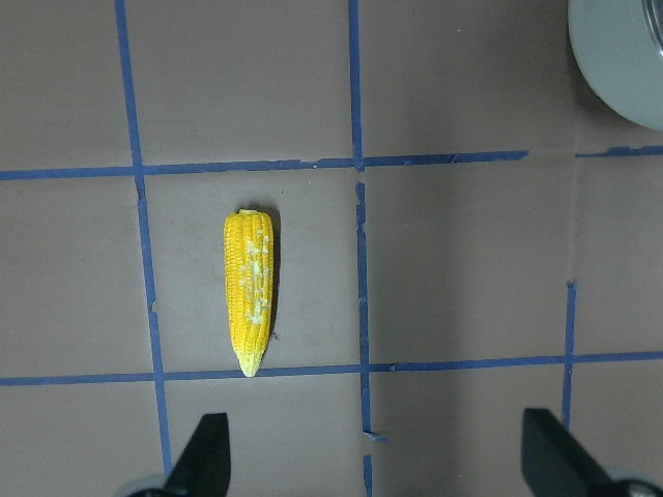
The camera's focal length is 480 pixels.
open gripper how much for the corn? Answer in a sentence.
Answer:
I'd estimate 47 mm.
Find the distance between the corn and the camera. Tell me briefly.
Answer:
Maybe 482 mm.
